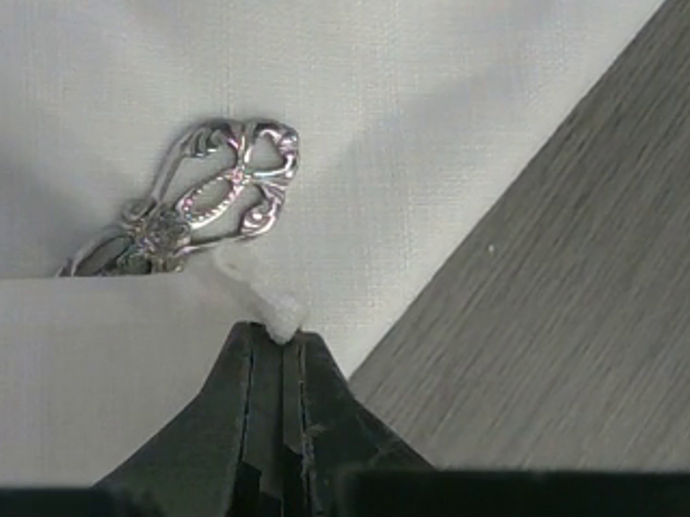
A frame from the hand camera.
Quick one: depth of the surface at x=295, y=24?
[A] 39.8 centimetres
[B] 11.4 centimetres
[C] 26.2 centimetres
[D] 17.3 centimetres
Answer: D
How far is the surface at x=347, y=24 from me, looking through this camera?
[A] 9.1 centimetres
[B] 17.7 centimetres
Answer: B
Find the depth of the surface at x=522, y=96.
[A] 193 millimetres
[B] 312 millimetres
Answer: A
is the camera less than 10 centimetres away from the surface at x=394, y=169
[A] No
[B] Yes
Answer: A
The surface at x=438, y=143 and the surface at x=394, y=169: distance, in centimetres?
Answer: 1.2 centimetres
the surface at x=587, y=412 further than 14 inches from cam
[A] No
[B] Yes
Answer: A
